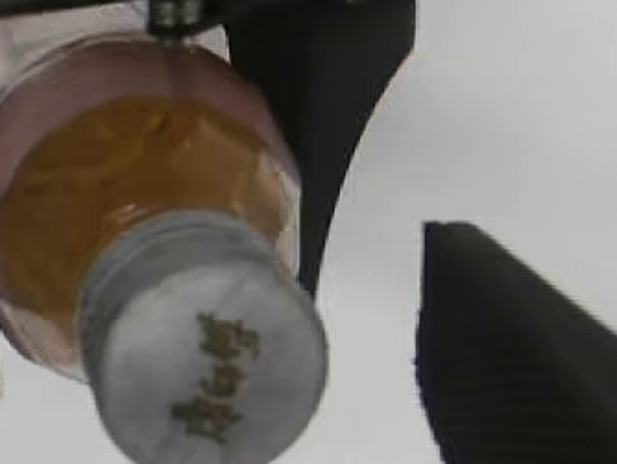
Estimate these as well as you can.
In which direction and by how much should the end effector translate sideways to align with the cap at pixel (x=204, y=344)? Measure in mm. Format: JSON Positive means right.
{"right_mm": 2}
